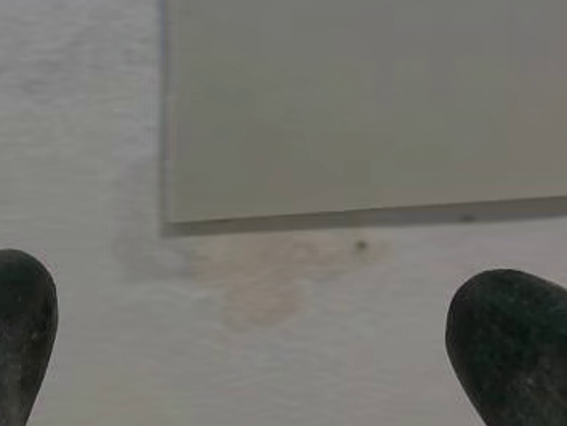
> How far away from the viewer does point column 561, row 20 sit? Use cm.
About 29.1 centimeters.
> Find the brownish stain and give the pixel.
column 273, row 276
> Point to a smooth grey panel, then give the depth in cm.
column 425, row 63, 27.7 centimeters
